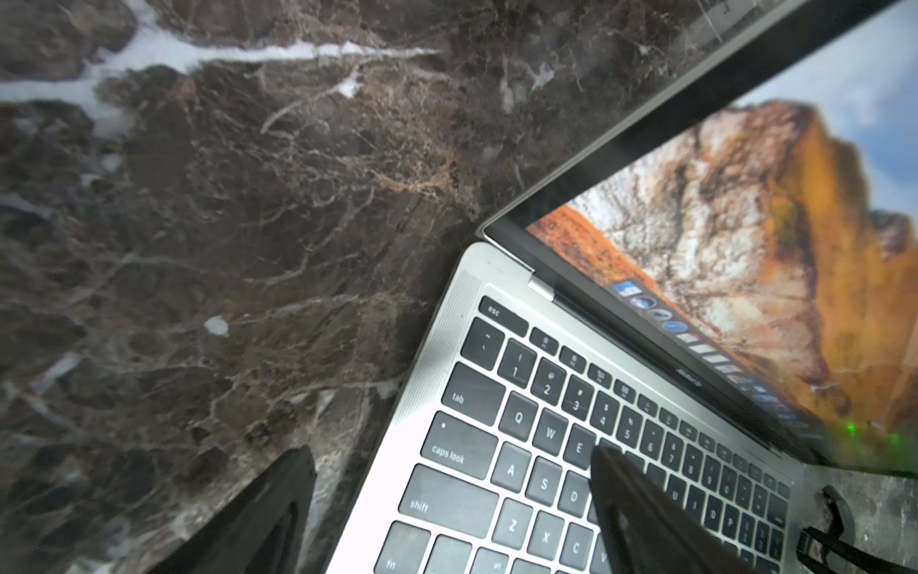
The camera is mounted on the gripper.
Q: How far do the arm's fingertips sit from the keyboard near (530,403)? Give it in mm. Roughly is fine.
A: 58
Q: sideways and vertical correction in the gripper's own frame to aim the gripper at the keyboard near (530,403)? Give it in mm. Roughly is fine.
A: 35 to the right, then 21 down
